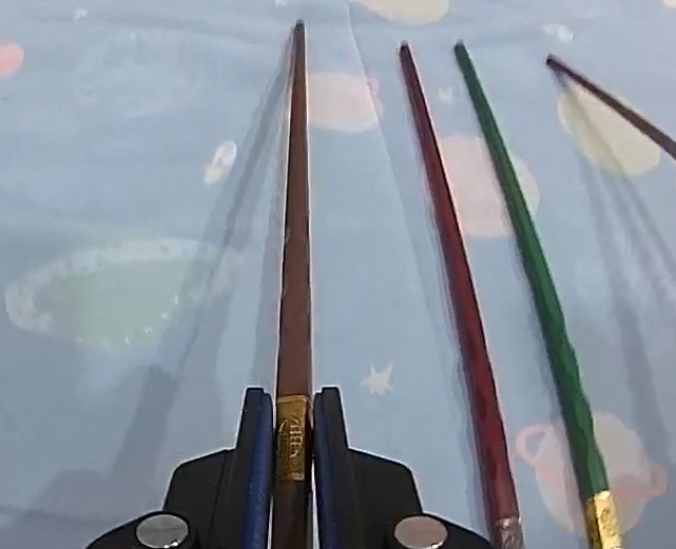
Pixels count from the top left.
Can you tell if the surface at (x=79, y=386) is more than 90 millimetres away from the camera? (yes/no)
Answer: Yes
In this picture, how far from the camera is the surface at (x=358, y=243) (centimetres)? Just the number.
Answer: 21.5
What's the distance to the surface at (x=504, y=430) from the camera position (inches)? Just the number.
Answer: 7.3
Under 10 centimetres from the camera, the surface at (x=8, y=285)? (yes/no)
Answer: No
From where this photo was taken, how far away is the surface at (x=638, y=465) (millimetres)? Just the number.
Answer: 184
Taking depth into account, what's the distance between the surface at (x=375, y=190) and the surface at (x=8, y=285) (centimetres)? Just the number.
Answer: 12.9
